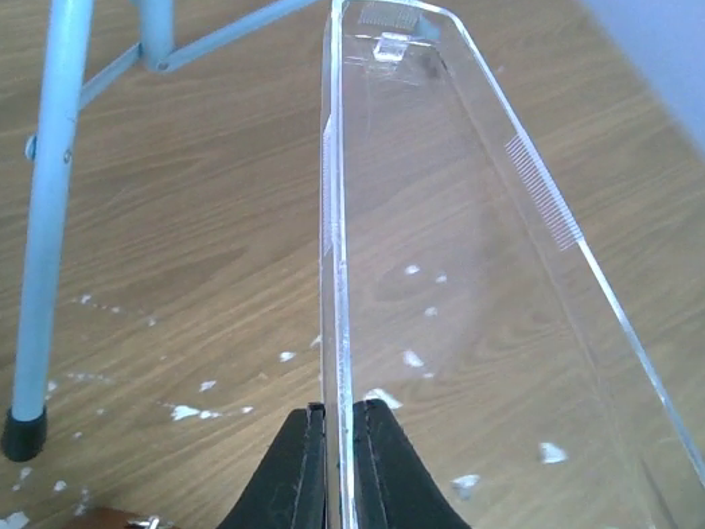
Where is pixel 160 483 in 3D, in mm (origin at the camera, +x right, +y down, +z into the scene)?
(-101, 115, 276)

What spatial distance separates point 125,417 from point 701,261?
0.461 m

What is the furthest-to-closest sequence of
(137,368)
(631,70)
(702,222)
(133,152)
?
(631,70), (702,222), (133,152), (137,368)

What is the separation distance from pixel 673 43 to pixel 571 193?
234mm

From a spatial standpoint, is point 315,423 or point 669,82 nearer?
point 315,423

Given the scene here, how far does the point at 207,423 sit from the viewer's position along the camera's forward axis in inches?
11.54

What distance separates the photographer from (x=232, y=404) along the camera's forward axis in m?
0.300

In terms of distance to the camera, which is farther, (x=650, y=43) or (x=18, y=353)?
(x=650, y=43)

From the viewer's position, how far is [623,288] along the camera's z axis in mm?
417

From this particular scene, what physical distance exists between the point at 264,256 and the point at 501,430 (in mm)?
182

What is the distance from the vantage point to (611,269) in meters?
0.420

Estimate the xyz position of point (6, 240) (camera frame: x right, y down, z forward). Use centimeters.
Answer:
(-19.9, -1.4, 29.5)

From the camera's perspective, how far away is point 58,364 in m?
0.281

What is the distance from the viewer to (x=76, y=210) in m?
0.313

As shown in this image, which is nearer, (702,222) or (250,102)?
(250,102)

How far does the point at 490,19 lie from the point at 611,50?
137 millimetres

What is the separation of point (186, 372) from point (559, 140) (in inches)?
14.05

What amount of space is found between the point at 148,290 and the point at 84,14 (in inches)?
6.66

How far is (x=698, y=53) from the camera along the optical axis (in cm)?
51.3

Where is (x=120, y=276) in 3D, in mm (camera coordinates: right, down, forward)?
(-137, 7, 307)

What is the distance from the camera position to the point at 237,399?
0.302 metres

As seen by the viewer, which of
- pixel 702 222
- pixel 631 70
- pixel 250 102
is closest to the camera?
pixel 250 102

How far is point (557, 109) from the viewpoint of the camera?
471 millimetres
